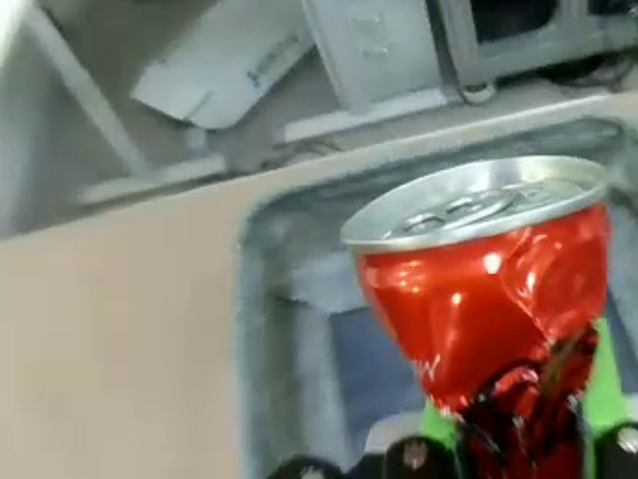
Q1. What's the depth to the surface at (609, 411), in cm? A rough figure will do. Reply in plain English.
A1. The camera is separated from the surface at (609, 411) by 11 centimeters.

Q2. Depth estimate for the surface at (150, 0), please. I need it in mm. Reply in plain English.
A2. In this image, the depth of the surface at (150, 0) is roughly 2277 millimeters.

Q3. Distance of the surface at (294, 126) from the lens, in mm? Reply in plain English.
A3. Relative to the camera, the surface at (294, 126) sits at a depth of 1697 millimeters.

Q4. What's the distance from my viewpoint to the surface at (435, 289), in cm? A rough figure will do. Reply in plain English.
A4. Seen from the camera, the surface at (435, 289) lies at a depth of 11 centimeters.

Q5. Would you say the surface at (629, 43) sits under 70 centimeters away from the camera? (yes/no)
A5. no

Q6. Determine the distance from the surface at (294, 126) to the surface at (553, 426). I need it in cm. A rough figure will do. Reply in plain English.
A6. In the real scene, the surface at (294, 126) and the surface at (553, 426) are separated by 162 centimeters, point to point.

